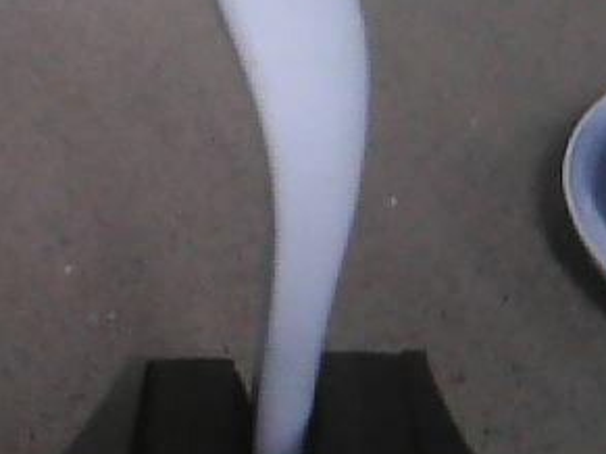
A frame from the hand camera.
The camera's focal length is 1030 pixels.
Input: What's the camera depth reading for point (490, 107) in cm? Roughly is fine. Don't use digits.
Output: Fifty-six centimetres
Input: Which sits in front relative to the camera, point (513, 340) or point (494, 175)?
Output: Point (513, 340)
Input: Camera distance of point (355, 230) in cm? Roughly is fine. Don't use digits.
Output: Fifty centimetres
Input: distance camera point (196, 153)
Use cm. Roughly is fine. Don't use digits.
Output: Fifty-four centimetres
Input: Is it more than 5 centimetres from the camera to point (294, 36)? Reply YES or NO.
Output: YES
Input: How far do you reckon point (196, 153) is from point (490, 107) in cm? Roughly is fine. Don't use digits.
Output: Sixteen centimetres
Input: Is point (223, 194) less than 30 centimetres from the camera? Reply YES or NO.
Output: NO
